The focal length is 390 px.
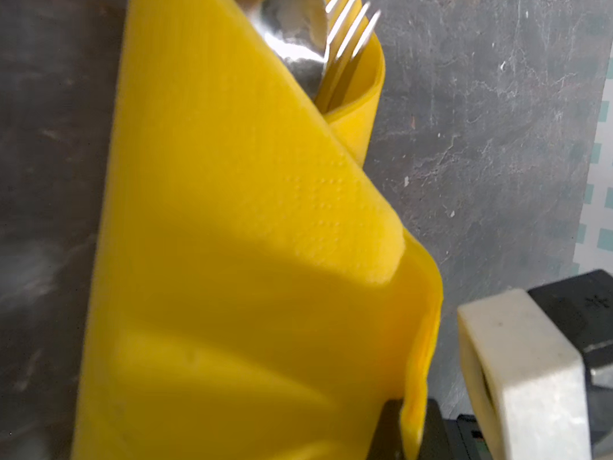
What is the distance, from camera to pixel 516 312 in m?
0.090

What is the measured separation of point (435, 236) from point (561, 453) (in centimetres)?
12.6

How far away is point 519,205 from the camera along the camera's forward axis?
0.279 m

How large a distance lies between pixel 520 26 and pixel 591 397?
22.7 cm

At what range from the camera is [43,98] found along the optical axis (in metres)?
0.085

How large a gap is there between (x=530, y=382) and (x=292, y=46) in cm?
8.7

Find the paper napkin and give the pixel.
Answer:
(232, 257)

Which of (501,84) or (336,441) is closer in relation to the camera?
(336,441)

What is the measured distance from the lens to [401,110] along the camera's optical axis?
154mm

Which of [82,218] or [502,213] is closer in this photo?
[82,218]

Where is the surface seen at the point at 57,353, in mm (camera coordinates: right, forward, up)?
(-49, 98, -23)

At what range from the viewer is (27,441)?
0.098 meters

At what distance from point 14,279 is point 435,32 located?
0.158 meters

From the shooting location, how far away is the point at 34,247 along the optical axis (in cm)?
9.1

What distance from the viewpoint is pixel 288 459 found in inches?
4.06

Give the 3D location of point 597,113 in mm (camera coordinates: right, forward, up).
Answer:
(396, 439, 149)

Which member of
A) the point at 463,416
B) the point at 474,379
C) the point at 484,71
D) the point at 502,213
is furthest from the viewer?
the point at 502,213

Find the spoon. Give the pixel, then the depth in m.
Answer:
(287, 20), 0.087 m

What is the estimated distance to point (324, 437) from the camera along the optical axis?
0.327ft
